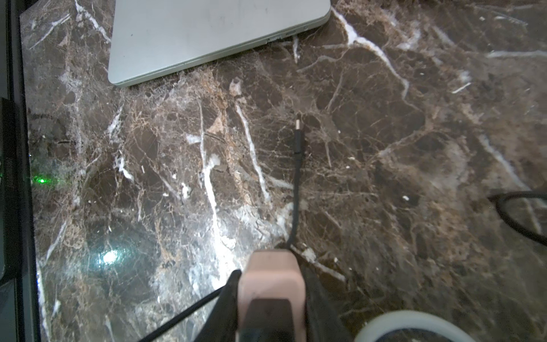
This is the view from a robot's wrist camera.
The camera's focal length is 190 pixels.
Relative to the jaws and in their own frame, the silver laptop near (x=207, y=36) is 2.3 inches to the left, 4.4 inches up and 5.4 inches forward.
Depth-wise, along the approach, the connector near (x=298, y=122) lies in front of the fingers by 3.3 inches.
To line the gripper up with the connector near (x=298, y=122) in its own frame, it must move 2.0 inches up.
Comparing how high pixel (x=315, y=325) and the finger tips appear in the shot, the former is lower.
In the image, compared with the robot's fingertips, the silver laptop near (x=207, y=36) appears higher.
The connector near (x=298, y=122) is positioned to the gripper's right.
